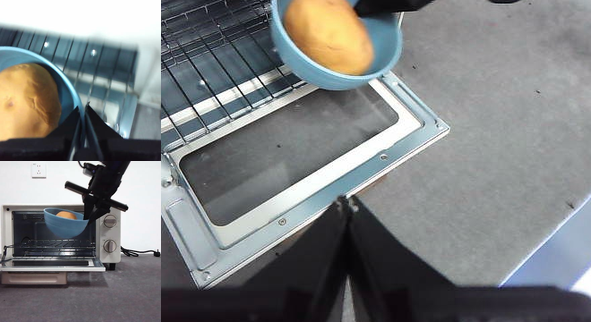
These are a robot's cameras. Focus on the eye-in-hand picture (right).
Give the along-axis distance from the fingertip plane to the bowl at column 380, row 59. 12.3 inches
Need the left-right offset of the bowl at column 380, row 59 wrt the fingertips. right: 1.3 inches
